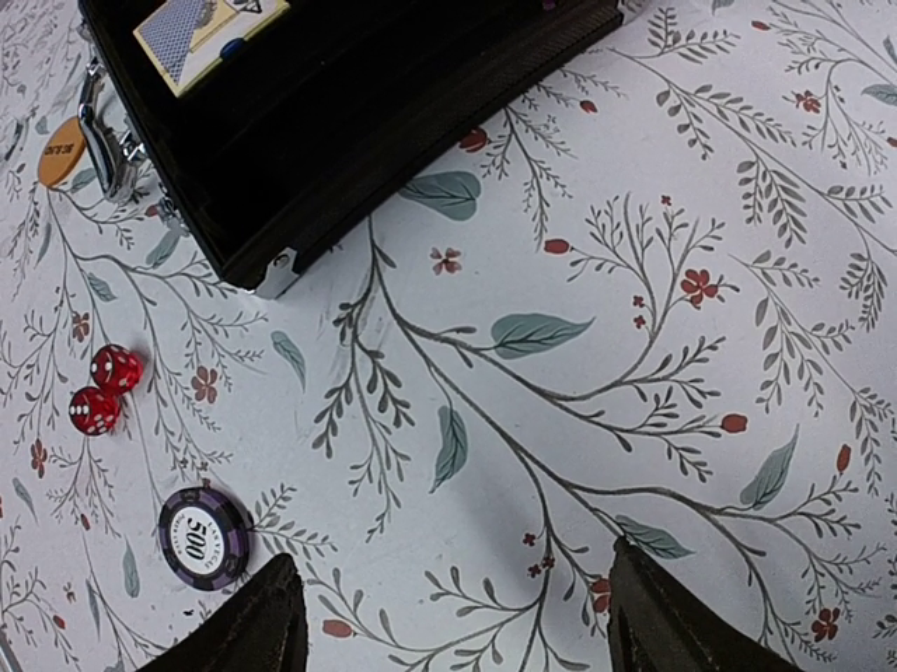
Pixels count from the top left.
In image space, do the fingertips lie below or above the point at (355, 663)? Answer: above
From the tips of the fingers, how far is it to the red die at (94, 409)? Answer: roughly 16.3 cm
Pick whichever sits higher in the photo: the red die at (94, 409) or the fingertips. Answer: the red die at (94, 409)
